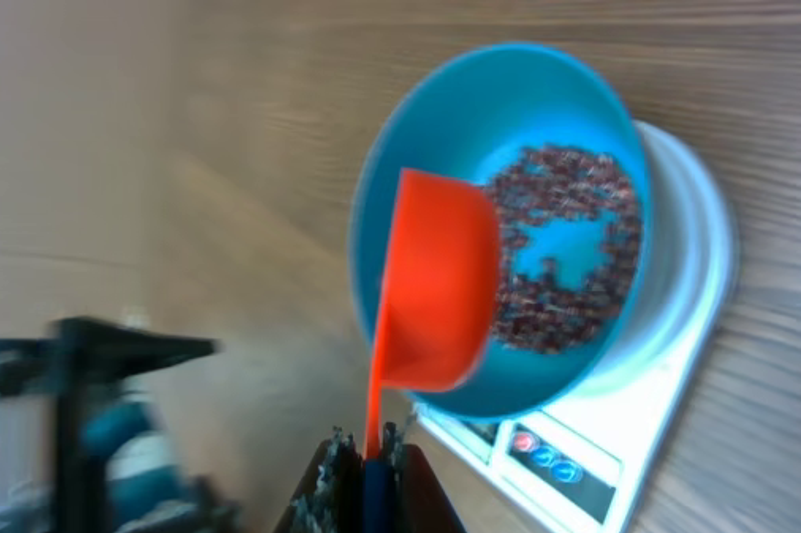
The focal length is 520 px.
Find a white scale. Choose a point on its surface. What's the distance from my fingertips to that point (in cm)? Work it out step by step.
Where the fingertips would meet: pixel (385, 470), depth: about 9.5 cm
White scale: pixel (565, 457), depth: about 27.5 cm
Forward = object depth - fingertip depth = 27.5 - 9.5 = 18.0 cm
Right of the fingertips: about 9.6 cm
Down from the fingertips: about 6.0 cm
Total distance = sqrt(forward^2 + right^2 + down^2) = sqrt(18.0^2 + 9.6^2 + 6.0^2) = 21.3 cm
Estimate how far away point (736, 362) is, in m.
0.235
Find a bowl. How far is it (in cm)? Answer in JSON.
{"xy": [512, 97], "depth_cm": 25.4}
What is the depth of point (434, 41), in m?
0.404
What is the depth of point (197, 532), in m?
0.266
